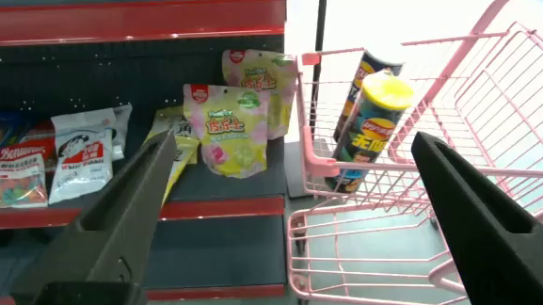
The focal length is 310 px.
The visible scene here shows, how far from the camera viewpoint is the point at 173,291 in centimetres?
93.4

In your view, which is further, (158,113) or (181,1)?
(158,113)

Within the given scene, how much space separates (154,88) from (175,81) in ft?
0.196

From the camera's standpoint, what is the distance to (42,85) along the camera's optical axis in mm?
769

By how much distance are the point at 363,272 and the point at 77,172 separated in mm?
861

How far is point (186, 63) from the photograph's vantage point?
2.431 feet

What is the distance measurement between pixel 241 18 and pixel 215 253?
2.657 ft

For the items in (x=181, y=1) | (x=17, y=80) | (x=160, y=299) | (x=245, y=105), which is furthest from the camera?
(x=160, y=299)

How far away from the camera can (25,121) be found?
81.2 centimetres

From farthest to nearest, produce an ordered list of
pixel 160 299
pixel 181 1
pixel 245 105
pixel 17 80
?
1. pixel 160 299
2. pixel 17 80
3. pixel 245 105
4. pixel 181 1

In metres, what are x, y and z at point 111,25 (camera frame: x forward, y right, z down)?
(0.350, -0.180, -0.143)

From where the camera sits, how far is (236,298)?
0.973 m

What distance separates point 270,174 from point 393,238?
0.670 metres

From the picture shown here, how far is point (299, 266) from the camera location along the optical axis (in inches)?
39.64

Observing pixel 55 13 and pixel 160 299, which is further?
pixel 160 299

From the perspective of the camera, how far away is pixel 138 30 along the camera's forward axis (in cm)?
35.2

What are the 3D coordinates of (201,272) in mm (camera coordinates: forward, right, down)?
(958, -213, 371)

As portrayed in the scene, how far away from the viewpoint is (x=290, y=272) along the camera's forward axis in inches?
36.41

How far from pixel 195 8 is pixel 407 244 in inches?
42.39

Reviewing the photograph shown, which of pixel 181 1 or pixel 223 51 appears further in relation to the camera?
pixel 223 51

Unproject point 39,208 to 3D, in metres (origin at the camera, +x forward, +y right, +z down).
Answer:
(0.657, -0.493, 0.119)

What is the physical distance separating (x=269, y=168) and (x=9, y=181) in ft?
1.868

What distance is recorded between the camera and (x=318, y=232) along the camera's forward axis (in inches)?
44.34
